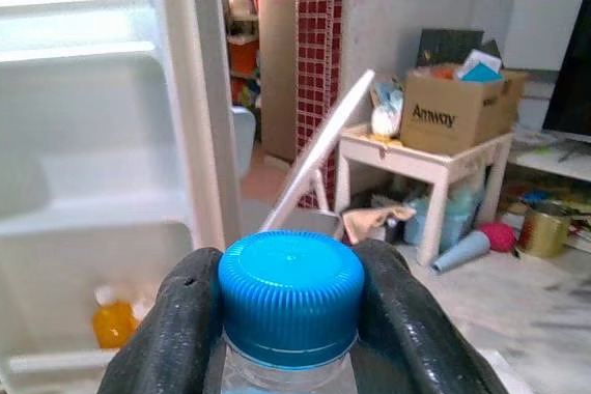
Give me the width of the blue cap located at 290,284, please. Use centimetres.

The blue cap located at 290,284: about 2.7 centimetres.

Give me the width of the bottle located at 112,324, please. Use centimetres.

The bottle located at 112,324: about 6.0 centimetres.

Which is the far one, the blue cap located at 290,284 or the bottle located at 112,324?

The bottle sits farther back.

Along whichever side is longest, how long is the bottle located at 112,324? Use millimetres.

Maybe 98 millimetres.

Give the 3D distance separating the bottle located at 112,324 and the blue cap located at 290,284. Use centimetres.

It's about 63.6 centimetres.

